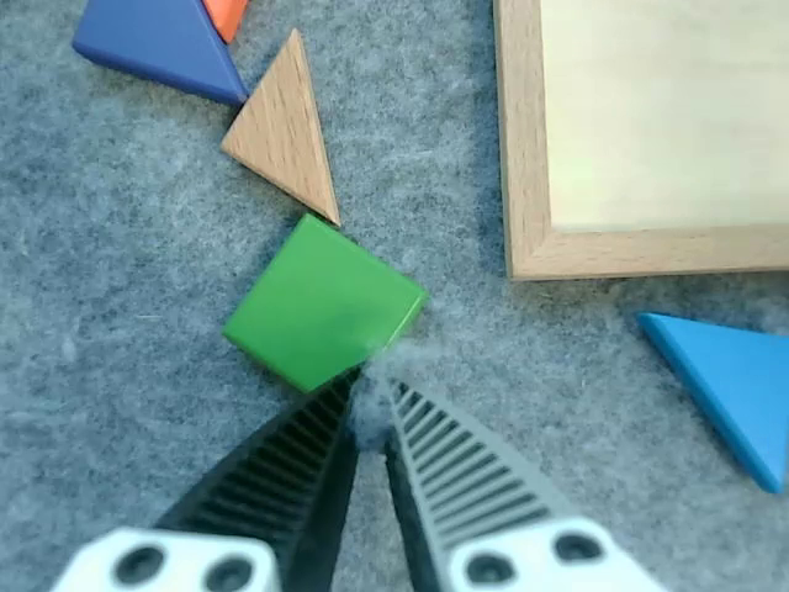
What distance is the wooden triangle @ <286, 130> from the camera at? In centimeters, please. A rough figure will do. About 13 cm from the camera.
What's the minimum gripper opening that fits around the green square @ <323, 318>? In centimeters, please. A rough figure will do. Around 3 cm, I'd say.
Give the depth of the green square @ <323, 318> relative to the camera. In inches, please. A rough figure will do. Close to 5 in.
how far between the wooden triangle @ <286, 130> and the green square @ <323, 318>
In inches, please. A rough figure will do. I get 2 in.
